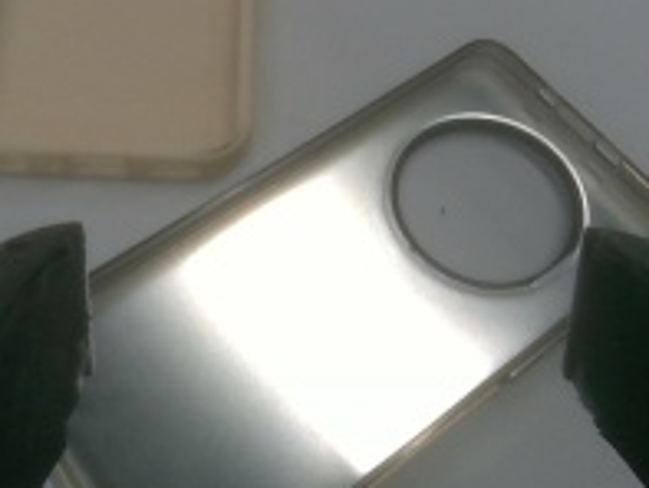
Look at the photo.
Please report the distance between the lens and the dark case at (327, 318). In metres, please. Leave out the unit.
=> 0.182
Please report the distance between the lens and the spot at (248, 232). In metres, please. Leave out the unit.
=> 0.189
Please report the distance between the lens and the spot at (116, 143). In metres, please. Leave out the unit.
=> 0.196
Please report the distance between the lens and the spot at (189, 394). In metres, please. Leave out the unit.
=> 0.170
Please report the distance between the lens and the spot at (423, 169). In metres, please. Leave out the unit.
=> 0.207
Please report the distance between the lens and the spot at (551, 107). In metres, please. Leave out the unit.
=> 0.223
